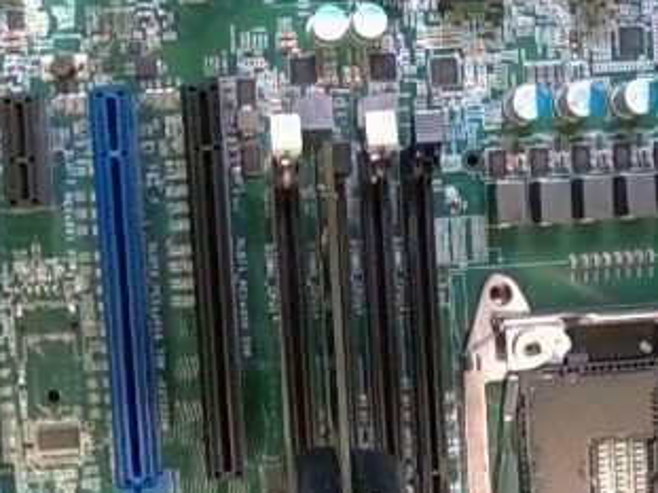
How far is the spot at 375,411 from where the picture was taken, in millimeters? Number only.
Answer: 199
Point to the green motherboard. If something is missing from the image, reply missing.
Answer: 47,45
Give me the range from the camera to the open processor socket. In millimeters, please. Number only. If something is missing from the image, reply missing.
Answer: 208
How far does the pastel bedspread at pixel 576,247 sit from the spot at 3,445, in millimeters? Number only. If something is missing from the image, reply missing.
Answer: missing
